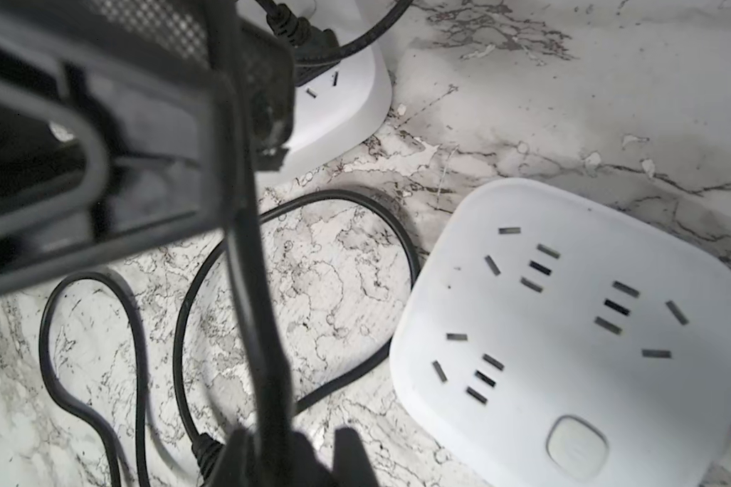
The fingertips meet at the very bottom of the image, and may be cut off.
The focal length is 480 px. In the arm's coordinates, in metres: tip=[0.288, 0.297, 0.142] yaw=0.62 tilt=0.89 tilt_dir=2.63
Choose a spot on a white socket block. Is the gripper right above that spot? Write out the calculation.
White socket block: at (576, 339)
Where the gripper would land: (424, 415)
Offset right in the picture ≈ 0.053 m
Offset up in the picture ≈ 0.025 m
Picture right, in the arm's axes = (cos(yaw), sin(yaw)) = (cos(0.62), sin(0.62)) = (0.814, 0.581)
Picture up, in the arm's axes = (-sin(yaw), cos(yaw)) = (-0.581, 0.814)
Move = offset right × picture right + offset up × picture up = 0.053 × (0.814, 0.581) + 0.025 × (-0.581, 0.814) = (0.029, 0.051) m
New position = tip + move = (0.288, 0.297) + (0.029, 0.051) = (0.317, 0.348) m
Distance to move = √(0.029² + 0.051²) = 0.059 m
Lined up (within 0.02 m)? 0.059 ≥ 0.02, so no
